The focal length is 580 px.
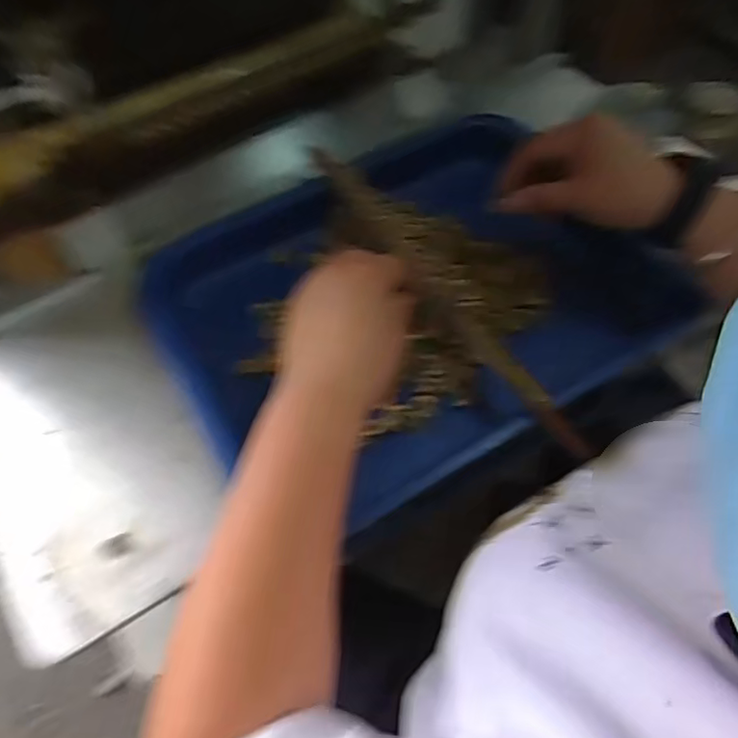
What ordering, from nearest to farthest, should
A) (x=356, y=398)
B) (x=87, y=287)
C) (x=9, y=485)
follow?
(x=356, y=398), (x=9, y=485), (x=87, y=287)

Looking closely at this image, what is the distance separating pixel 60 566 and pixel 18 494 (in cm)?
6.9

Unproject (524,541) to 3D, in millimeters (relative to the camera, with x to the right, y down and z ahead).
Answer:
(70, 77, 260)

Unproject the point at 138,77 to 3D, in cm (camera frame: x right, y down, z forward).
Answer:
(-36.0, -45.5, 90.7)

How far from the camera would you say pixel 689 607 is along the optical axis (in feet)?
0.68

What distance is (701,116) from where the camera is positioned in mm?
693

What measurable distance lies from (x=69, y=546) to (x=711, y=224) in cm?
48.7

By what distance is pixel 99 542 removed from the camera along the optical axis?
40.6 centimetres

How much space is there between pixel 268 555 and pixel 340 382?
0.10 metres

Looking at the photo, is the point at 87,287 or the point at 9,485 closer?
the point at 9,485

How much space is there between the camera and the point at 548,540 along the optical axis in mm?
254

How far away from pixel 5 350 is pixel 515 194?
0.43 m

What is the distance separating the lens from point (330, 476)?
0.30 metres

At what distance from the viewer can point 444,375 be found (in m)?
0.45

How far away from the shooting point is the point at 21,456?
1.458 feet

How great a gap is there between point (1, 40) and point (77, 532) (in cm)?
33.5

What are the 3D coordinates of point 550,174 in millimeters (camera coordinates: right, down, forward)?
(128, -137, 410)

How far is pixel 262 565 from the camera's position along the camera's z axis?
0.29 m

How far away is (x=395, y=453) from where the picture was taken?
42.5cm

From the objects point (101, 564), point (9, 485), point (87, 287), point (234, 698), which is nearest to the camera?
point (234, 698)

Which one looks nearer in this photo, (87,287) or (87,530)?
(87,530)

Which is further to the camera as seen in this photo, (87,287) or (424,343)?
(87,287)

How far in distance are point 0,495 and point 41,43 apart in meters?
0.32
